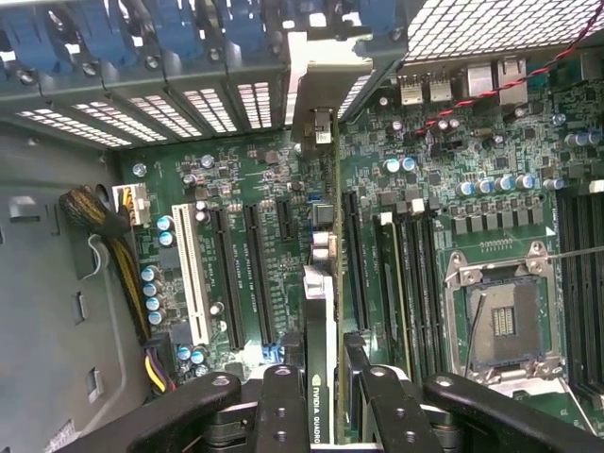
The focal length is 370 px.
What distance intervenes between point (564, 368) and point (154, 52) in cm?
30.7

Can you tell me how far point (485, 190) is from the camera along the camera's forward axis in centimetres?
23.6

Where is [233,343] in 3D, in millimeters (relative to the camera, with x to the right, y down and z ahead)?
(-43, 71, 234)

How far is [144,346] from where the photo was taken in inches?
8.58

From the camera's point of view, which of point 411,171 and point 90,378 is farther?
point 411,171

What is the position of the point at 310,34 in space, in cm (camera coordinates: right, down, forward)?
(0.3, -6.6, 12.4)

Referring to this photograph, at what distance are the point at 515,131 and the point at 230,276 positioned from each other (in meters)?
0.207

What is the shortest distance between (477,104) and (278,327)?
18.7 cm

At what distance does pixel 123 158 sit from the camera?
0.228 meters

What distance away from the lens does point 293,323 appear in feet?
0.791

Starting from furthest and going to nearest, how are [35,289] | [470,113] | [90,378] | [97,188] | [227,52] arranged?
[470,113]
[97,188]
[90,378]
[35,289]
[227,52]

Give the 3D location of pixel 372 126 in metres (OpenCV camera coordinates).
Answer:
(0.045, -0.066, 0.236)

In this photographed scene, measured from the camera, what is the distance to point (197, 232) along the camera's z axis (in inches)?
9.11

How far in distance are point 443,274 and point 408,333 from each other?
0.045m

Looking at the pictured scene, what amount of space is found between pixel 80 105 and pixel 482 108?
21.5cm

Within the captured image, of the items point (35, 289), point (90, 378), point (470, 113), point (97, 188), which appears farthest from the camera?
point (470, 113)

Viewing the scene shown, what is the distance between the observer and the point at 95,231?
16.8 centimetres

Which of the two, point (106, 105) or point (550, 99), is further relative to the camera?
point (550, 99)

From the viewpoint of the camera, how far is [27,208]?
149 millimetres

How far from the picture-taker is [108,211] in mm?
169

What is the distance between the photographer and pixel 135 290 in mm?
224

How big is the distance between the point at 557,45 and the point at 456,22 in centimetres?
9.0

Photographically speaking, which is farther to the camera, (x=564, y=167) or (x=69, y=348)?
(x=564, y=167)
